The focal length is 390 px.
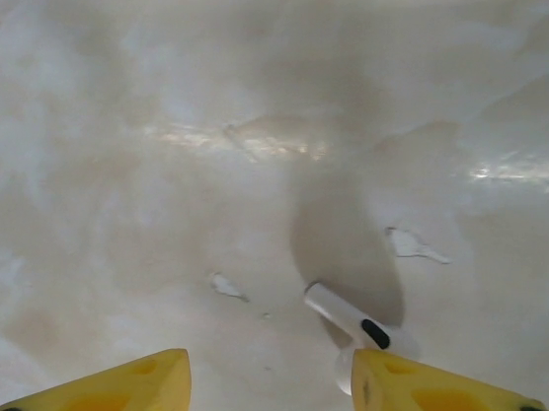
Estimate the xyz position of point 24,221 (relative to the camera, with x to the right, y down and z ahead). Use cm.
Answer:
(-8.4, 0.5, 12.8)

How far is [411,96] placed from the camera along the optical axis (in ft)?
0.303

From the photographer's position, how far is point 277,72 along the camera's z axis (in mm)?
99

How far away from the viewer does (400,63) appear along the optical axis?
0.092m

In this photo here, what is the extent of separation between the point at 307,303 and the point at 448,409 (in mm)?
45

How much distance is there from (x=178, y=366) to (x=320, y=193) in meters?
0.054

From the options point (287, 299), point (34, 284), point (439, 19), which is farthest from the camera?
point (34, 284)

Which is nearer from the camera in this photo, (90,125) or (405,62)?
(405,62)

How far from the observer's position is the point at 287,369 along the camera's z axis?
112 millimetres

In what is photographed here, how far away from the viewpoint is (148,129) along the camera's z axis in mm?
111

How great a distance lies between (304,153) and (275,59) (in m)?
0.024

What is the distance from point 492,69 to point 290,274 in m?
0.069

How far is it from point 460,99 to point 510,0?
2.2cm

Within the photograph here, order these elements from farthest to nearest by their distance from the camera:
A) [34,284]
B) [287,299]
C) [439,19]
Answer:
[34,284]
[287,299]
[439,19]

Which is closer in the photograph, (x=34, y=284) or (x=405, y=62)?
(x=405, y=62)

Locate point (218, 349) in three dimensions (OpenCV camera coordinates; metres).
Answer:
(-0.017, 0.044, 0.117)

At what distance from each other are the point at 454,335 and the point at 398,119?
57 millimetres

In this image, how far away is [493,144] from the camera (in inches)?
3.53

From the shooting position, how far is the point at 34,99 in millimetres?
119

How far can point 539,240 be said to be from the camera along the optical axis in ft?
0.296

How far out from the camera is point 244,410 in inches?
4.64

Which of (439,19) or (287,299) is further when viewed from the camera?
(287,299)

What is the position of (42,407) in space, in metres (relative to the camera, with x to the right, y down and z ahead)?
(-0.039, 0.034, 0.063)
